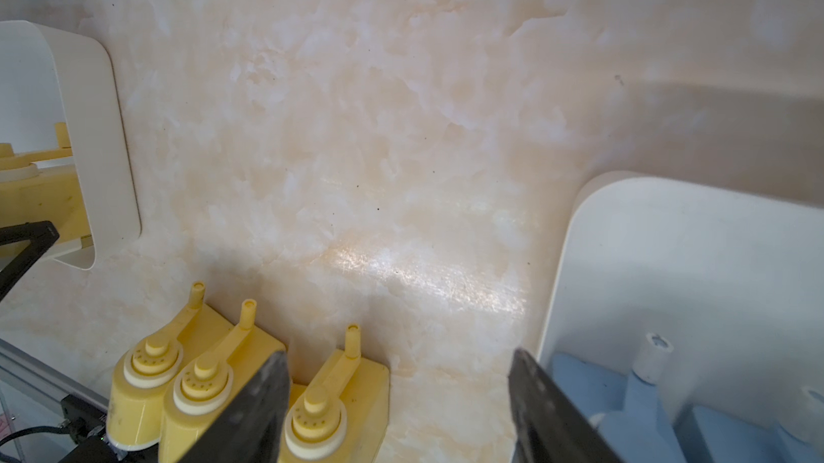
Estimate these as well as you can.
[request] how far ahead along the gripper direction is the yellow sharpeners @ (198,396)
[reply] ~7.2 centimeters
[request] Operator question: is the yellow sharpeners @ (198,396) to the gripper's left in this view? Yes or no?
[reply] yes
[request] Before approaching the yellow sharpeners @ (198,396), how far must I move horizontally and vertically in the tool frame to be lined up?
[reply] 12.8 centimeters to the left, 12.0 centimeters down
